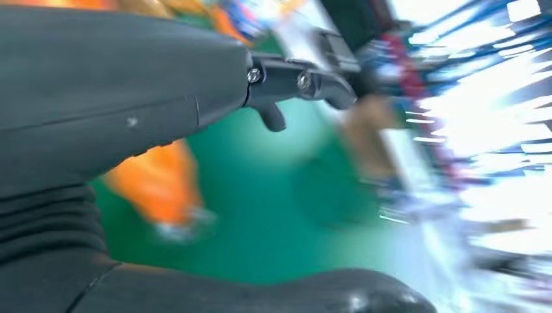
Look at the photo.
depth at pixel [373, 29] (m)	1.39
